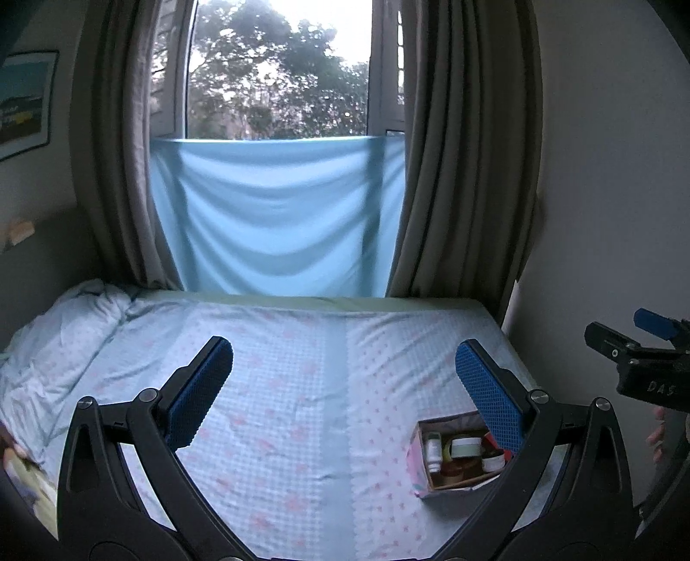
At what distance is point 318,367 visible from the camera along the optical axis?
0.791 metres

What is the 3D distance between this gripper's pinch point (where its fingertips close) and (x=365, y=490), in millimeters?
558

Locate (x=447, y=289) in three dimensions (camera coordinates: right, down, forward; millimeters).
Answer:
(449, 81, 1109)

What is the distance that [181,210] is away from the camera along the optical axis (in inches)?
40.56

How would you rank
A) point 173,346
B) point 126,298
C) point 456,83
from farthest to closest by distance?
point 126,298 → point 173,346 → point 456,83

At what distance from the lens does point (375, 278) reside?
3.989 feet

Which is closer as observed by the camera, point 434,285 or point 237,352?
point 237,352

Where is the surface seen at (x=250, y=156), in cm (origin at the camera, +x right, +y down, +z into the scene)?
(-37.7, -45.5, 94.4)

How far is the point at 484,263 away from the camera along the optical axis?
106.5cm

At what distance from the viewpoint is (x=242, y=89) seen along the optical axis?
0.841m

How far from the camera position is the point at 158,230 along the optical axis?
1017 millimetres

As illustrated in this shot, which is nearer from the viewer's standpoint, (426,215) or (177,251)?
(426,215)

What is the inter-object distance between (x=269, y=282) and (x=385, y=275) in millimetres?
539

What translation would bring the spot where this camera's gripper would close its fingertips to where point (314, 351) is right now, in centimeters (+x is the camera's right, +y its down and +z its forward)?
(-10.4, 23.1, 72.3)

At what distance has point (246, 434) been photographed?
1.833 feet

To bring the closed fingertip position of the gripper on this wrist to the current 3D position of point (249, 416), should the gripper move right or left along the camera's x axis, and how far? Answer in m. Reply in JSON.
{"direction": "left", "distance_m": 0.262}

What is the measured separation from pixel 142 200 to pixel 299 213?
2.357ft

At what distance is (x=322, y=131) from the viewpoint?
954mm

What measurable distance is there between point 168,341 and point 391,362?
2.686 feet

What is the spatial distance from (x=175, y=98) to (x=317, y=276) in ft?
3.543

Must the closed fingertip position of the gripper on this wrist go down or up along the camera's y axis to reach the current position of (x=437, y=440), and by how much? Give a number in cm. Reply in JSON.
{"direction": "down", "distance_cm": 35.7}

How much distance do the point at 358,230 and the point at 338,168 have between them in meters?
0.277

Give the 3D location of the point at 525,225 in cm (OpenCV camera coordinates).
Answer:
(75.2, -18.8, 91.1)

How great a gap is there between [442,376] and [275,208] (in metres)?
0.886

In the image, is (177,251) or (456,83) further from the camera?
(177,251)

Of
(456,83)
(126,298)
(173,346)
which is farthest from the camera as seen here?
(126,298)

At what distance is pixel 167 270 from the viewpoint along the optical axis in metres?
1.114
